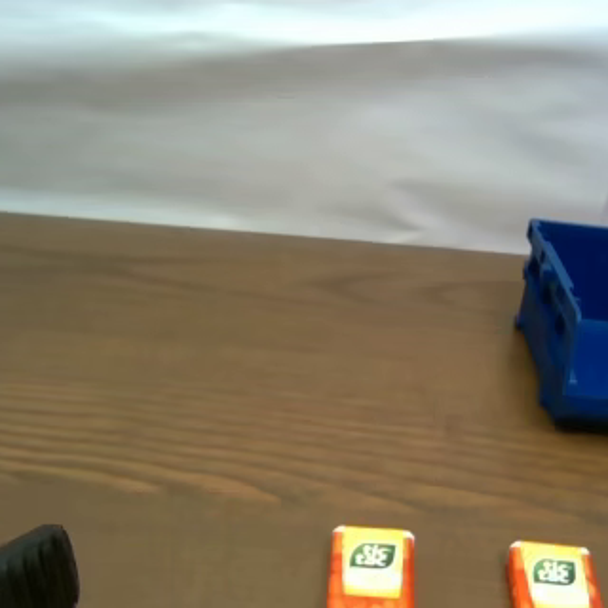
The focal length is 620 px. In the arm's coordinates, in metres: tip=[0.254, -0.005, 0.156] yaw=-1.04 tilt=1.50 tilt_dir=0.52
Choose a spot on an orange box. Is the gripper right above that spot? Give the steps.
Orange box: at (369, 599)
Spot straight below the gripper: below the picture
Error right in the picture ~ 0.010 m
Error up in the picture ~ 0.102 m
Picture right, in the arm's axes = (cos(yaw), sin(yaw)) = (cos(-1.04), sin(-1.04)) = (0.506, -0.862)
Picture up, in the arm's axes = (-sin(yaw), cos(yaw)) = (0.862, 0.506)
Move = error right * picture right + error up * picture up = 0.010 * (0.506, -0.862) + 0.102 * (0.862, 0.506) = (0.093, 0.043) m
Goal = tip + move = (0.254, -0.005) + (0.093, 0.043) = (0.347, 0.038) m
Distance to move = sqrt(0.093**2 + 0.043**2) = 0.102 m
Lined up (within 0.02 m)? 0.102 >= 0.02, so no
